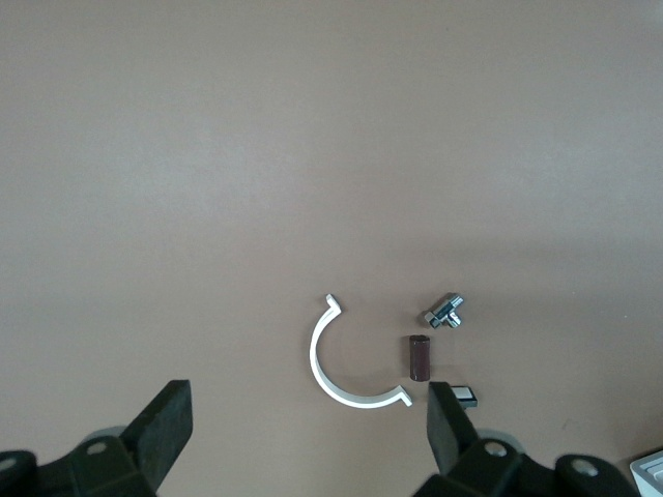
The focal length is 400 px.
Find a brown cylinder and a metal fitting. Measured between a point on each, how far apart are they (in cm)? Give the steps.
Brown cylinder: at (420, 342), depth ≈ 57.3 cm
Metal fitting: at (445, 315), depth ≈ 57.0 cm
Difference across the image ≈ 5.3 cm
Depth difference = 57.3 − 57.0 = 0.3 cm
Distance = √(difference across the image² + depth difference²) = √(5.3² + 0.3²) = 5.3 cm
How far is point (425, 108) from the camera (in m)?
0.556
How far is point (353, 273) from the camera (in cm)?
58.4
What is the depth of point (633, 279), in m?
0.581
